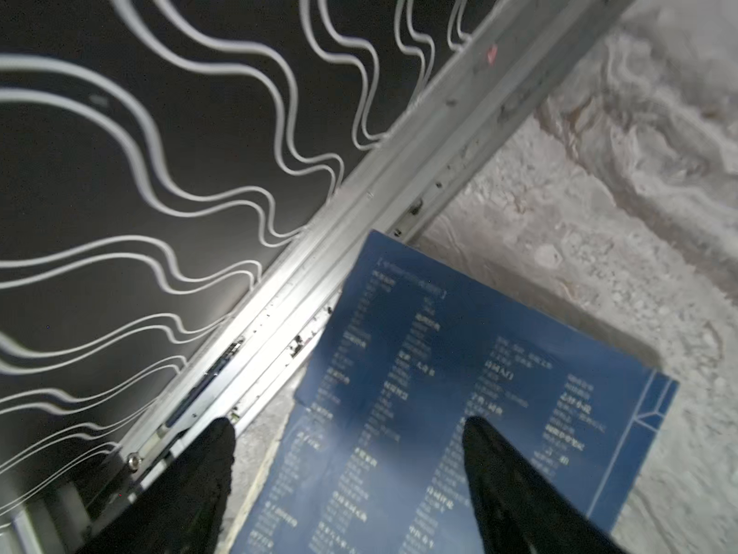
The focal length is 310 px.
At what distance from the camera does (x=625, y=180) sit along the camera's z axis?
145 mm

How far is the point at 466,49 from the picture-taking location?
16.9cm

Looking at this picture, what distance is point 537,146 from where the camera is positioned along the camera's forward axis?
0.16 metres

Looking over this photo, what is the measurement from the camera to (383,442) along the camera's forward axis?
0.14m

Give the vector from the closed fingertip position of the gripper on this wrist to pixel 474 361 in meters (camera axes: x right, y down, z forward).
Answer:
(0.050, -0.014, 0.040)

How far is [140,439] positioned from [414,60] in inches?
10.87

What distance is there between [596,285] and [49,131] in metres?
0.19

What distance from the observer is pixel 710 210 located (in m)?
0.14

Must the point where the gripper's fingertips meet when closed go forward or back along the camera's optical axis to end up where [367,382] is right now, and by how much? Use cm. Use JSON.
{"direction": "forward", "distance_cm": 4.7}

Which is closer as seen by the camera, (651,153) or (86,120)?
(86,120)

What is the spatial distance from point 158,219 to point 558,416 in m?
0.17

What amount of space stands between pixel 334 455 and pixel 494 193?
140 millimetres

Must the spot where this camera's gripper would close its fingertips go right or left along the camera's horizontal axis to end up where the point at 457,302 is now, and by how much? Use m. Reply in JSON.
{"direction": "right", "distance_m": 0.044}

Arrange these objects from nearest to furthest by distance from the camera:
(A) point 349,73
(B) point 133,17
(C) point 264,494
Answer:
(B) point 133,17 → (A) point 349,73 → (C) point 264,494

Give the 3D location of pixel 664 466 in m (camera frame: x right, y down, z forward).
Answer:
(0.115, 0.069, 0.129)

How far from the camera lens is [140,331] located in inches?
5.57

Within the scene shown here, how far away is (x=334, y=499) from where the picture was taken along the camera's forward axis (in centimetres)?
14.1

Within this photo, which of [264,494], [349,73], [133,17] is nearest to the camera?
[133,17]

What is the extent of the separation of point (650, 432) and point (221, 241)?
187 millimetres

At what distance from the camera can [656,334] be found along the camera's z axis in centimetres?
13.5

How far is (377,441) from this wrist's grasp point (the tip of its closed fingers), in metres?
0.05

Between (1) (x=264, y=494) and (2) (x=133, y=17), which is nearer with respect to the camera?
(2) (x=133, y=17)

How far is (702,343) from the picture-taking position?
0.13m

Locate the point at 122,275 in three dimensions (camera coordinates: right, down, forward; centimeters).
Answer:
(-9.3, -0.1, 11.2)

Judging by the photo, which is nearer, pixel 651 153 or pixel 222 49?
pixel 222 49

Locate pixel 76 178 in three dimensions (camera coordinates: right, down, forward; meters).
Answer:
(-0.079, -0.025, 0.079)

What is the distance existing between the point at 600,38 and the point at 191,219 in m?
0.21
